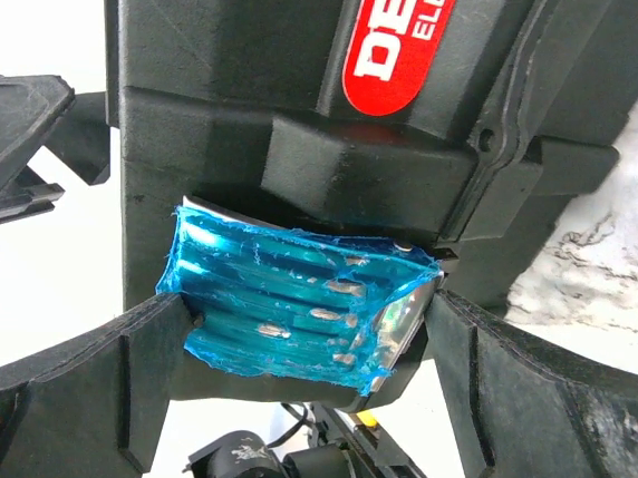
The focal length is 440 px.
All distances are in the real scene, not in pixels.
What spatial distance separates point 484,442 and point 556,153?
123 mm

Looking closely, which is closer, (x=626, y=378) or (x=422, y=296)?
(x=626, y=378)

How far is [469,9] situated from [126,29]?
89 millimetres

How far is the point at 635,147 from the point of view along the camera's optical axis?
0.19m

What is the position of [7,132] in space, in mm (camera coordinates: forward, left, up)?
(206, 147, 50)

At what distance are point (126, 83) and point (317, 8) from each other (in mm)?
52

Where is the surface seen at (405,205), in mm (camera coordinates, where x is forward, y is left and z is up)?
(133, -26, 10)

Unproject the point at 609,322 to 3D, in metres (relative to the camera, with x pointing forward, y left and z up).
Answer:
(0.203, -0.138, -0.040)

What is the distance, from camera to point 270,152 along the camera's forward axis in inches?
4.86

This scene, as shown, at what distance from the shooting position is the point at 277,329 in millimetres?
142

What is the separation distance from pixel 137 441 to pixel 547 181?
0.17 metres

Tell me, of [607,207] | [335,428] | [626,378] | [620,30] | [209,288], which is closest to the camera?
[626,378]

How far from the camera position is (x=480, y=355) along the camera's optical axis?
102mm

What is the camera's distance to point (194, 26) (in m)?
0.11

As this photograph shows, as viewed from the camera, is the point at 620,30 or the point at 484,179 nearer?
the point at 484,179

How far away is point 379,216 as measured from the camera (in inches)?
5.23

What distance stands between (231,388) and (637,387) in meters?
0.14

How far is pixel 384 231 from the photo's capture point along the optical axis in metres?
0.14

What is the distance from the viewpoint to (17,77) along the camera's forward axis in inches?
8.08

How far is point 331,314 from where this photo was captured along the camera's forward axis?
14.0 cm

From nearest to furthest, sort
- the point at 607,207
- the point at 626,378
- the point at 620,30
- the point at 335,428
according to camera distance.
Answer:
the point at 626,378
the point at 620,30
the point at 607,207
the point at 335,428

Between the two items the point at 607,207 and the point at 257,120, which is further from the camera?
the point at 607,207

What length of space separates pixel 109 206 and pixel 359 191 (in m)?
0.51
